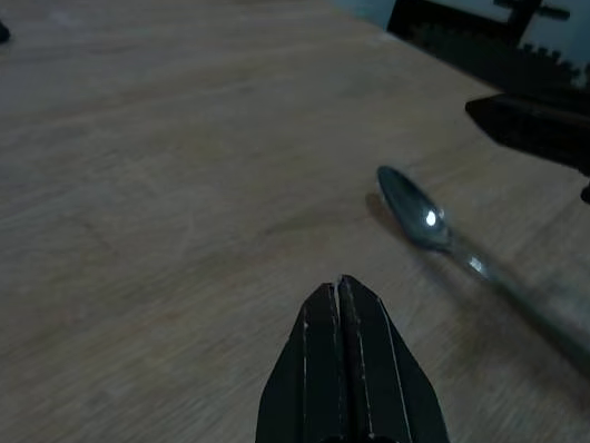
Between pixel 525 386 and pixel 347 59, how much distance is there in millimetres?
361

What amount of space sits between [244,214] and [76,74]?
0.196 meters

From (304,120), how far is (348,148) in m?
0.046

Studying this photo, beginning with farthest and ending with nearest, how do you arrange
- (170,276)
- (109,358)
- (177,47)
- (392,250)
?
(177,47) > (392,250) > (170,276) > (109,358)

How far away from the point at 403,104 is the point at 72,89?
0.883 ft

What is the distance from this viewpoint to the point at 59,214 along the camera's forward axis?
235 mm

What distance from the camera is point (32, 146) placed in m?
0.274

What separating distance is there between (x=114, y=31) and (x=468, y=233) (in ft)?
1.168

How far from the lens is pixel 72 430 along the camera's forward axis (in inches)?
6.21

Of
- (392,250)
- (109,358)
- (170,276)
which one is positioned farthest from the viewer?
(392,250)

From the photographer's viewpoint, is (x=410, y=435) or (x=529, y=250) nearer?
(x=410, y=435)

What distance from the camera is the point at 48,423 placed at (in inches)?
6.22

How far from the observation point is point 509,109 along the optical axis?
0.226 meters

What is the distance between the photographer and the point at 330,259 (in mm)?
245

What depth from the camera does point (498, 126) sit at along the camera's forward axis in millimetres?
236

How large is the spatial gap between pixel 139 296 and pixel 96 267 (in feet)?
0.090

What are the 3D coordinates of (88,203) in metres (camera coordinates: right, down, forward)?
(-0.110, -0.010, 0.245)

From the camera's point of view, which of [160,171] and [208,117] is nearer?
[160,171]

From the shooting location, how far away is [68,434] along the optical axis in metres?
0.157

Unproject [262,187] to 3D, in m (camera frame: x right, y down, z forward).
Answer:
(-0.020, -0.021, 0.282)

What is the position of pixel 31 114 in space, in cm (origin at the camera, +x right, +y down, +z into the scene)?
(-17.1, -7.0, 29.9)

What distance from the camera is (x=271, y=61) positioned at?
43.5cm
